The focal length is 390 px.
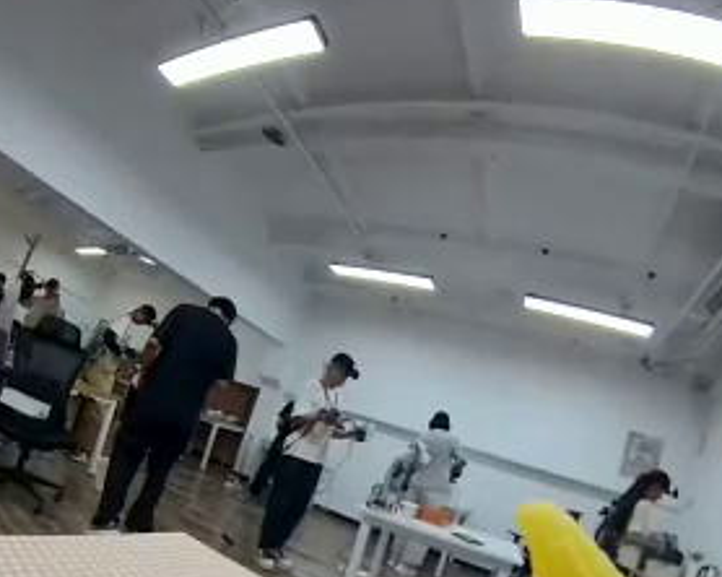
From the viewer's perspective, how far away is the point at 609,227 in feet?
10.306

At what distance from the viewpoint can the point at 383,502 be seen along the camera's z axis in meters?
1.860

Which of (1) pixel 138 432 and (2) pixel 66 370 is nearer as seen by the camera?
(1) pixel 138 432

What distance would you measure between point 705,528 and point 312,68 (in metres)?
5.487

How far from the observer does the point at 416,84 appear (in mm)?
2951

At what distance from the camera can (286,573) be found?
2216mm

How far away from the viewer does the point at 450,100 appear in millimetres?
2787

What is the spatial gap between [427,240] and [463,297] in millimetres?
960

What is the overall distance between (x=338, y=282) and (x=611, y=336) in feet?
11.958

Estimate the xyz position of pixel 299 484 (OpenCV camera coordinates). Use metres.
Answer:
(-0.461, 1.365, 2.530)

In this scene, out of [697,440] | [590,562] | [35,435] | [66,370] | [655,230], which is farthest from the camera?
[697,440]

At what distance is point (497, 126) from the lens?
289.3 cm

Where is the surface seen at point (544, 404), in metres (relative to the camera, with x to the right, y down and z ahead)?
(2.204, 1.294, 4.253)

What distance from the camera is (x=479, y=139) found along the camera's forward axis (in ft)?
9.465

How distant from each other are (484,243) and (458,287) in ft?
2.931

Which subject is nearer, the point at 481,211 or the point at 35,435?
the point at 35,435

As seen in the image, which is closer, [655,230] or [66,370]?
[66,370]

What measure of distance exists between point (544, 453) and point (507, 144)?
3340mm

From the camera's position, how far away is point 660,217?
2.663m

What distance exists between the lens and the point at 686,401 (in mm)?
3704

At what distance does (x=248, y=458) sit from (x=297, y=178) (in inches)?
145.89

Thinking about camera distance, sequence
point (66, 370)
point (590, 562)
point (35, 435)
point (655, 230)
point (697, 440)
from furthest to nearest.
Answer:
point (697, 440) → point (655, 230) → point (66, 370) → point (35, 435) → point (590, 562)

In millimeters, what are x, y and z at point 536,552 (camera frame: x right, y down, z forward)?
(100, 144, 173)
